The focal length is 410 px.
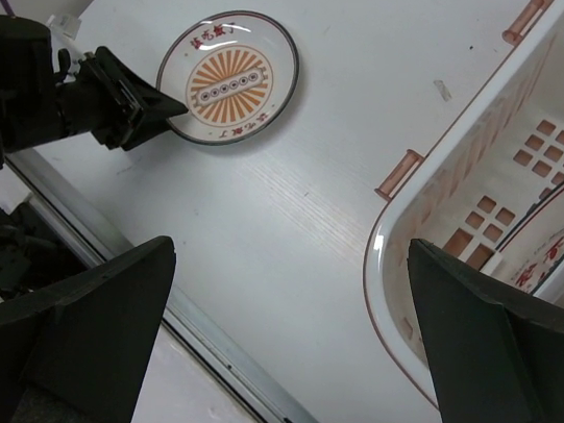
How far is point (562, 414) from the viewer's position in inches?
2.40

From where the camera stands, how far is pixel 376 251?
0.29m

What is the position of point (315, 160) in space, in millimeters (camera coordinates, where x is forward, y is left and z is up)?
(495, -41, 62)

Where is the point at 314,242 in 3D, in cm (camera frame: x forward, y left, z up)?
(47.3, -3.8, -3.5)

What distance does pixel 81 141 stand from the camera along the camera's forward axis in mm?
595

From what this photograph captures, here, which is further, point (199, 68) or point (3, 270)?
point (199, 68)

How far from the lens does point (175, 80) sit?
0.56 m

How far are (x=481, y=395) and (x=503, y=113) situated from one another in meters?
0.33

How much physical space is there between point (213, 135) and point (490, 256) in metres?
0.35

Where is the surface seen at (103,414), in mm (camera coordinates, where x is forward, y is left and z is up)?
(104, 43, -49)

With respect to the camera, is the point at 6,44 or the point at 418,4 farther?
the point at 418,4

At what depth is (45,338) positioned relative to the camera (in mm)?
81

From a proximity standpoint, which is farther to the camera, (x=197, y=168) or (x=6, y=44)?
(x=197, y=168)

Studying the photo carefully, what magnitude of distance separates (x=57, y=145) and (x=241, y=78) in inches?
11.37

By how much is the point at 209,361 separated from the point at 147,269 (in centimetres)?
38.0

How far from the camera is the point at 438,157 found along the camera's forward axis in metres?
0.29

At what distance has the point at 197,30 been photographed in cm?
56.5

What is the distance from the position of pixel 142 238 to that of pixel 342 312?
0.27 metres

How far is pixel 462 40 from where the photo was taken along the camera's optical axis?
48.1cm

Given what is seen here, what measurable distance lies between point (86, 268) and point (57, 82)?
9.17 inches

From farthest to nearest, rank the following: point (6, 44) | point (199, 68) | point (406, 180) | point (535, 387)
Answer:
1. point (199, 68)
2. point (6, 44)
3. point (406, 180)
4. point (535, 387)

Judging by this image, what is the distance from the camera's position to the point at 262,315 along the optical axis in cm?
47.0

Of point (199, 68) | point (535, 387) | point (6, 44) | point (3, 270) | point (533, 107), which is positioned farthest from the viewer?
point (199, 68)
